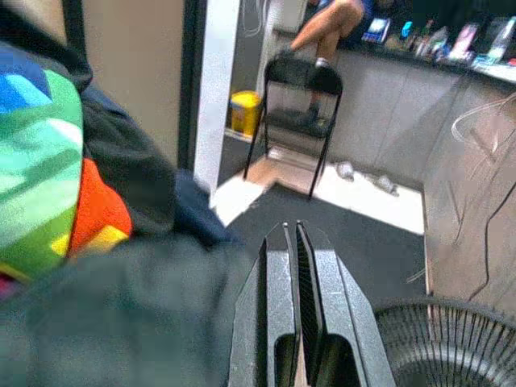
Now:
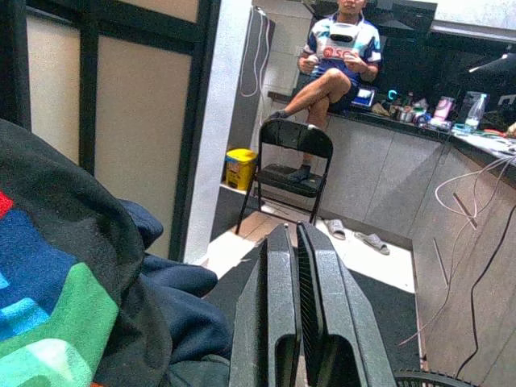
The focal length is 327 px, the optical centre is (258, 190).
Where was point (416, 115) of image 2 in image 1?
[434, 48]
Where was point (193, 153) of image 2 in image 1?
[194, 92]
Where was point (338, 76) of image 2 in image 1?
[349, 5]
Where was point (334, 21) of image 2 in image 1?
out of view
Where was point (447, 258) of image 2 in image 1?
[460, 196]
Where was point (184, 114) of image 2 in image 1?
[182, 49]
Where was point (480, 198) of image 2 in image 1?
[501, 132]
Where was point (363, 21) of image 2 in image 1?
out of view
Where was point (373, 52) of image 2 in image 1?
out of view
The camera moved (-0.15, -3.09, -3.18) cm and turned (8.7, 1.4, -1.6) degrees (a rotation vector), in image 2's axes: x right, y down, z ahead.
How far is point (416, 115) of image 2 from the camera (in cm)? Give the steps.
Same point in image 1: (434, 48)
Lens distortion: small
Corrected for the turn = (434, 48) rotated by (-8.7, -1.4, 1.6) degrees = (418, 110)
Shift in y = 110 - 115 = -5 px, too small to triangulate
Depth by eye ≈ 197.6 cm
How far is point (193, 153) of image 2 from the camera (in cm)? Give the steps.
Same point in image 1: (194, 92)
Lens distortion: small
Corrected for the turn = (194, 92) rotated by (-8.7, -1.4, 1.6) degrees = (190, 142)
Shift in y = 142 - 153 = -11 px
Pixels from centre = 142 - 190 = -48 px
Depth = (focal length * move down - pixels from centre * move ahead) / shift = (327 * (-3.09) - (-48) * (-3.18)) / (-11) = (-1010.43 - 152.64) / (-11) = -1163.07 / (-11) = 105.7 cm
